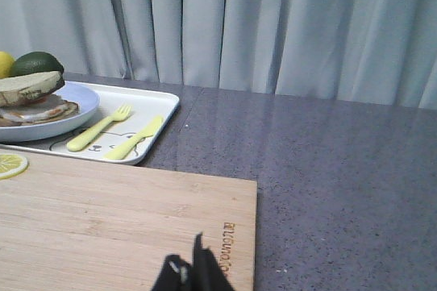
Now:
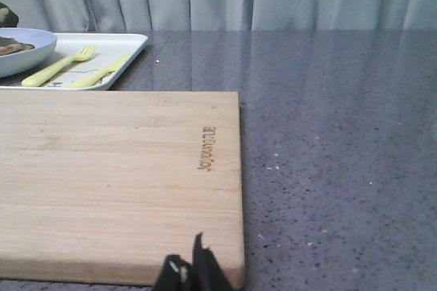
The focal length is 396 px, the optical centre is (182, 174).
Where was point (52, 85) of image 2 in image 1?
[92, 148]
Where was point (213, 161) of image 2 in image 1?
[230, 265]
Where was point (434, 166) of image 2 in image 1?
[421, 285]
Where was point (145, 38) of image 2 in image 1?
[177, 98]
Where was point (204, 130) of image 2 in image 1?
[224, 227]
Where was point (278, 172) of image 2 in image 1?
[286, 275]
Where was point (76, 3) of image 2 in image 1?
[116, 54]
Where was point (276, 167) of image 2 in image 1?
[285, 270]
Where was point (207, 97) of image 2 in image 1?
[229, 186]
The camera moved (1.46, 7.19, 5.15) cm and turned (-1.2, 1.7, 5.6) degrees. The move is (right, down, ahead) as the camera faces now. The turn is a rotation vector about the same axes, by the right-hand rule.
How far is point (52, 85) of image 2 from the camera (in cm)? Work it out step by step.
Same point in image 1: (92, 148)
Lens distortion: small
Corrected for the turn = (92, 148) rotated by (1.2, -1.7, -5.6) degrees = (77, 149)
Disparity in y = 149 − 85 = 64 px
Pixels from centre = 149 − 174 = -25 px
Depth = (focal length × move down − pixels from centre × move ahead) / disparity = (396 × 7.19 − (-25) × 5.15) / 64 = (2847.24 − (-128.75)) / 64 = 2975.99 / 64 = 46.5 cm
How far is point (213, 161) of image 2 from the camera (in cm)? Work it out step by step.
Same point in image 1: (230, 265)
Lens distortion: small
Corrected for the turn = (230, 265) rotated by (1.2, -1.7, -5.6) degrees = (226, 252)
Disparity in y = 252 − 161 = 91 px
Pixels from centre = 252 − 174 = 78 px
Depth = (focal length × move down − pixels from centre × move ahead) / disparity = (396 × 7.19 − 78 × 5.15) / 91 = (2847.24 − 401.7) / 91 = 2445.54 / 91 = 26.9 cm
